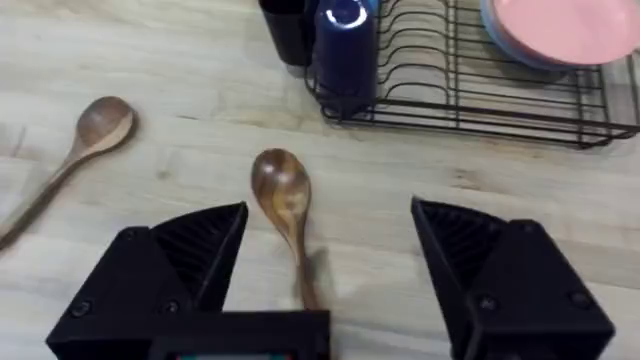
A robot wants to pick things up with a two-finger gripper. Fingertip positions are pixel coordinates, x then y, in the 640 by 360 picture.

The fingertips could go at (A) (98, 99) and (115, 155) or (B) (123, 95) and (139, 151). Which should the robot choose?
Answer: A

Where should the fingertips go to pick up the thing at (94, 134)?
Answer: [[73, 123], [140, 106]]

